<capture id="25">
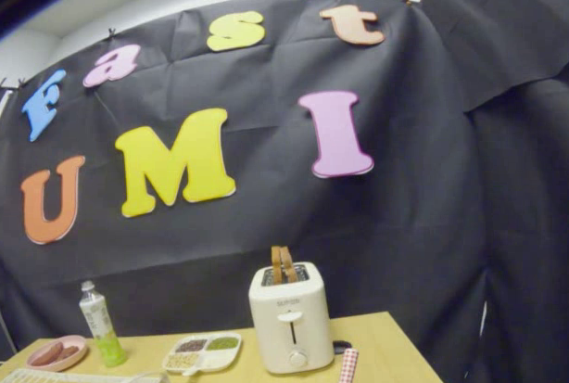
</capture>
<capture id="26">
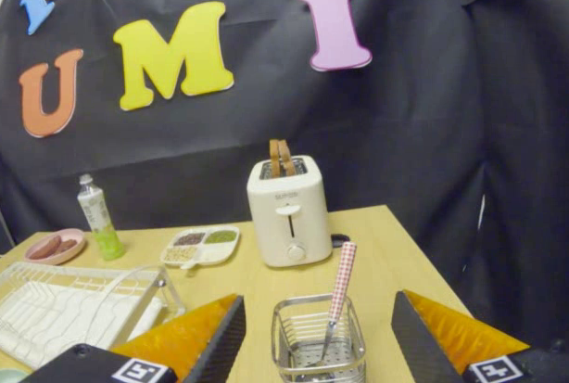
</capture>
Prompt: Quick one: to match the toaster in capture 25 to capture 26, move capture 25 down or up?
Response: up

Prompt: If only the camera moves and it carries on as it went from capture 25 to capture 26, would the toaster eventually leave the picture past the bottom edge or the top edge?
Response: the top edge

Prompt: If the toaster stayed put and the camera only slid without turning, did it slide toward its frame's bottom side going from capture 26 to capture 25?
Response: no

